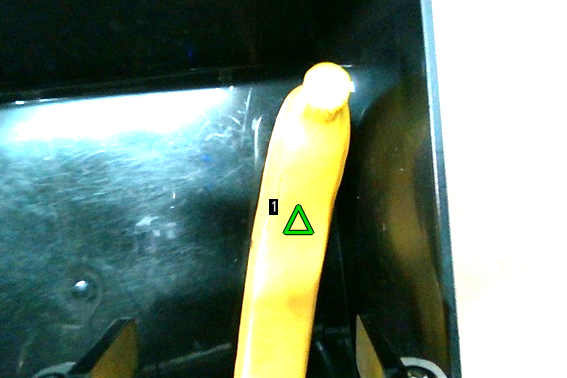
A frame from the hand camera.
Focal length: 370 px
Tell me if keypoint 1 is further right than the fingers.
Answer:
yes
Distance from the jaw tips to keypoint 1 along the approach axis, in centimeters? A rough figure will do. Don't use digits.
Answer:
two centimetres
